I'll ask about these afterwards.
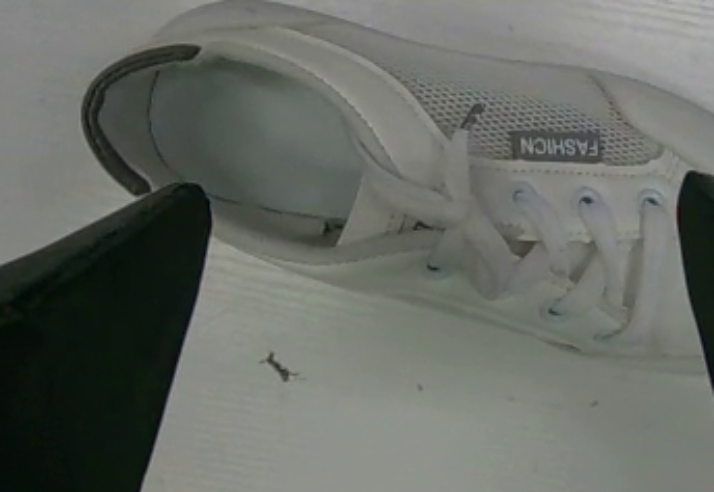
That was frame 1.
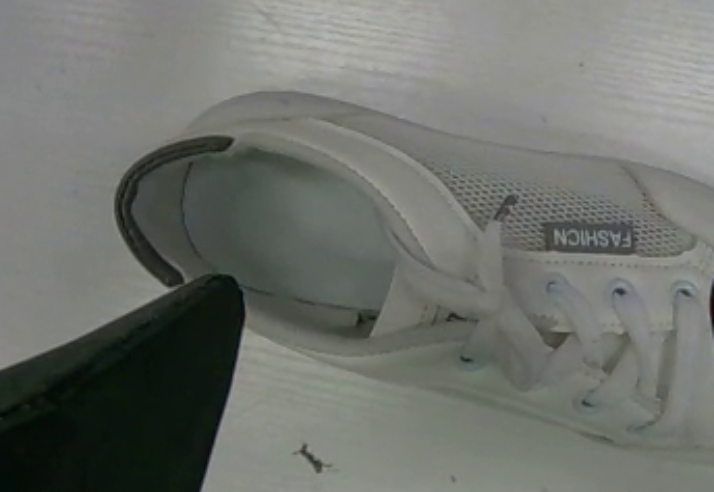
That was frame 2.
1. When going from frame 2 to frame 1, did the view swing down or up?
down
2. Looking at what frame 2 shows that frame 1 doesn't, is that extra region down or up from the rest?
up
